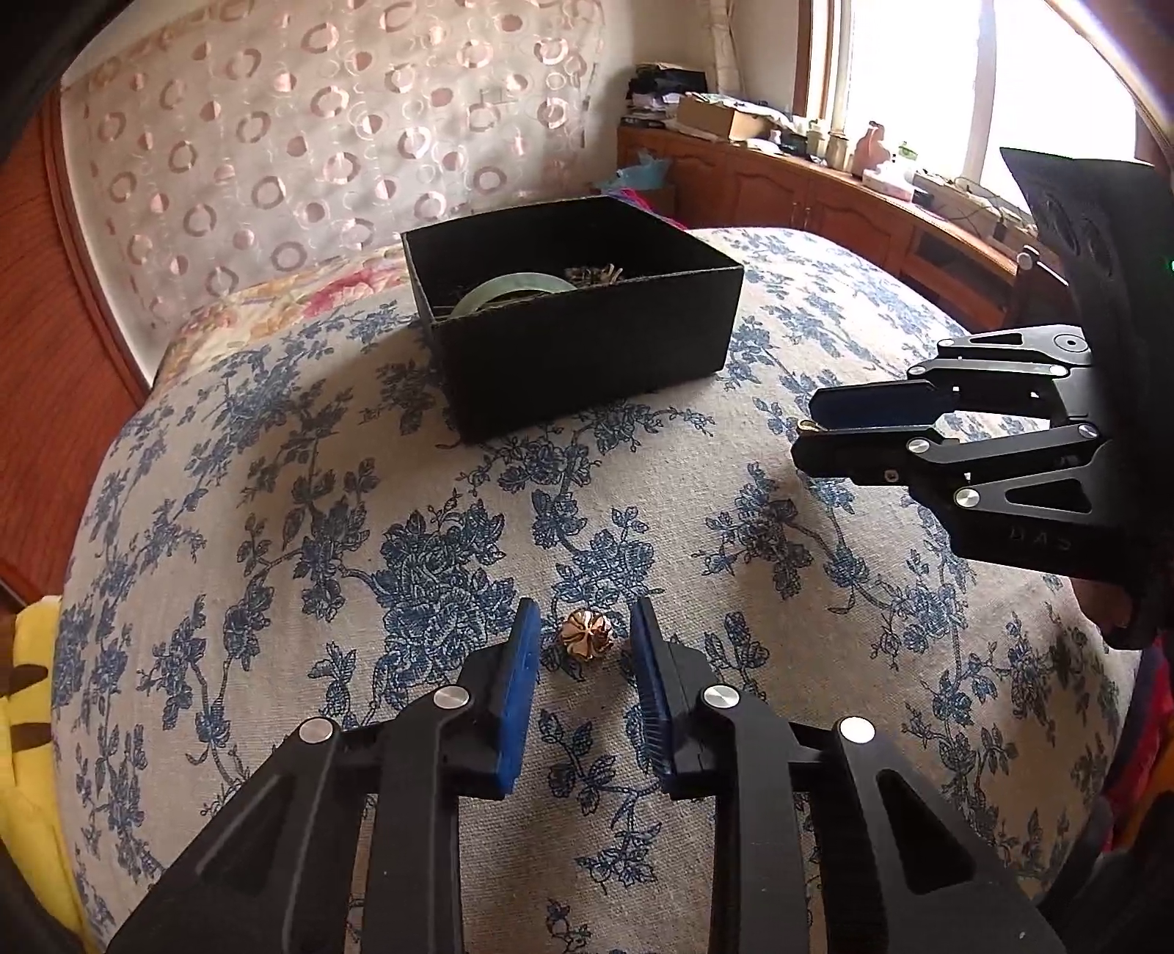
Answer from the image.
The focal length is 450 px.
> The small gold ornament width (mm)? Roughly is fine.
15mm
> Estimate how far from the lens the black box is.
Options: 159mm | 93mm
159mm
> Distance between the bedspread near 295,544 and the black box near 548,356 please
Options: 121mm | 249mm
121mm
